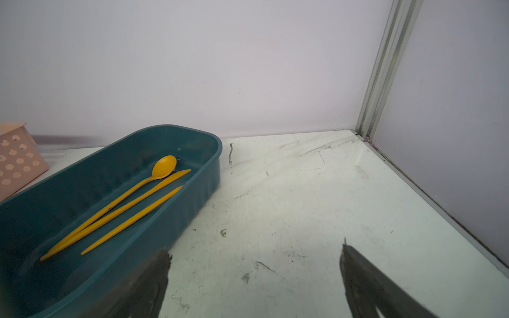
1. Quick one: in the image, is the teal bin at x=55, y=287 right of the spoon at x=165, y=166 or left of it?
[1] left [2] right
1
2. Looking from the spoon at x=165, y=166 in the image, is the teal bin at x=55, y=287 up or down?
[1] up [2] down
2
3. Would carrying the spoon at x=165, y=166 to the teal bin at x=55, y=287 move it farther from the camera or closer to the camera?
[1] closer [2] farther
1
